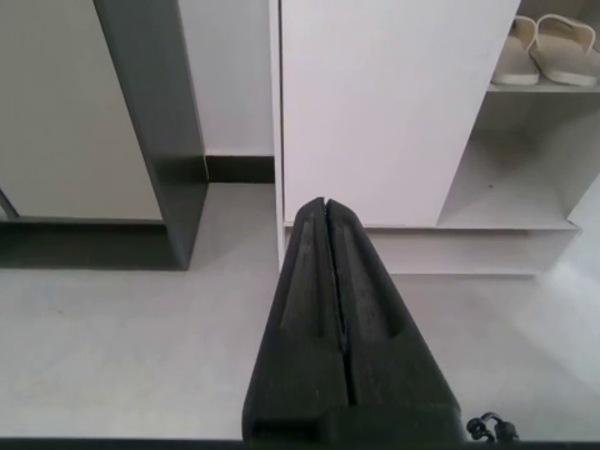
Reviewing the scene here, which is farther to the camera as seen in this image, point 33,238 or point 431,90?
point 33,238

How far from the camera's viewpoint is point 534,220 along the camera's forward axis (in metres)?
0.67

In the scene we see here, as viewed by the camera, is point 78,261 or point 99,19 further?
point 78,261

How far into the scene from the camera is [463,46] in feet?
1.47

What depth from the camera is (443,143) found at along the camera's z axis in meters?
0.54

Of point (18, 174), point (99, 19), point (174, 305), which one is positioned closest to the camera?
point (99, 19)

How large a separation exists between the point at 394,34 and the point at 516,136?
494 mm

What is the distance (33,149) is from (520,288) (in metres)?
0.82

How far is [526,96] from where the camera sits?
78.9 centimetres

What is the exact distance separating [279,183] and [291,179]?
0.066ft

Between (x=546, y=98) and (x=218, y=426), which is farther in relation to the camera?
(x=546, y=98)

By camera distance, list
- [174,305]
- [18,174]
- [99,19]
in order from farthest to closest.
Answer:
[174,305]
[18,174]
[99,19]

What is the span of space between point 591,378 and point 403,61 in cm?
56.3

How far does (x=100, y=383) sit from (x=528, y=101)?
90.0 cm

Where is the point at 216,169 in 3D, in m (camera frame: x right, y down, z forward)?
(-0.185, -0.123, 0.909)

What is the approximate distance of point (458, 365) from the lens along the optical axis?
2.140ft

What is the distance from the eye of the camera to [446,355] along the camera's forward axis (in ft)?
2.17

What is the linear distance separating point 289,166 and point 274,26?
189 mm

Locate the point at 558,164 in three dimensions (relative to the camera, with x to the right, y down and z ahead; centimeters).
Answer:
(43.9, -10.3, 71.0)

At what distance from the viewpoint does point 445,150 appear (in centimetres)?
54.7

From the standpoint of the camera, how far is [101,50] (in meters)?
0.45

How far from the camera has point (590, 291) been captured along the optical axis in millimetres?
743

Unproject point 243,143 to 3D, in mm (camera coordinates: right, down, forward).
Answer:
(-121, -171, 864)
